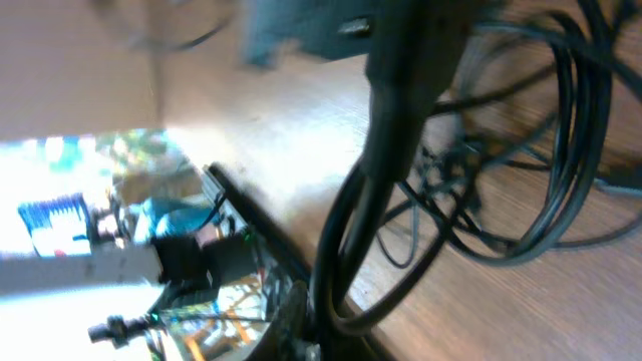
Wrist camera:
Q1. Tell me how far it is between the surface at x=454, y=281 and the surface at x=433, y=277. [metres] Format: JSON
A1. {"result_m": 0.018}

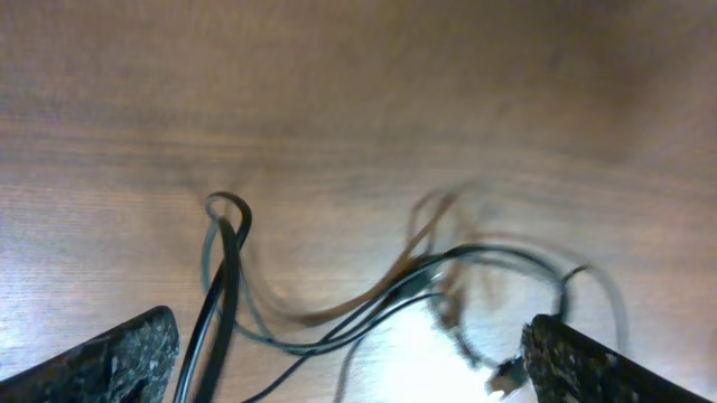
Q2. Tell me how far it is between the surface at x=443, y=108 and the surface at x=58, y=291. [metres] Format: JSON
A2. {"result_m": 0.256}

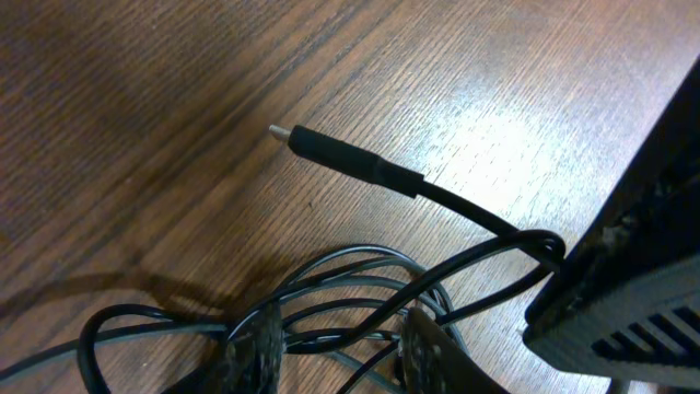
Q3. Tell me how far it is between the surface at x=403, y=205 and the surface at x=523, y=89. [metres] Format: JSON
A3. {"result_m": 0.099}

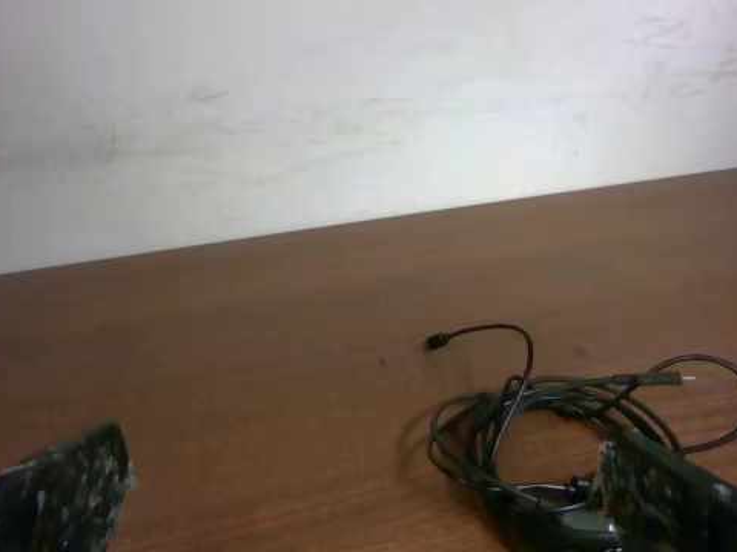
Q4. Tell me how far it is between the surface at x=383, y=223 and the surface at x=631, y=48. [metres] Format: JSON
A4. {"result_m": 0.376}

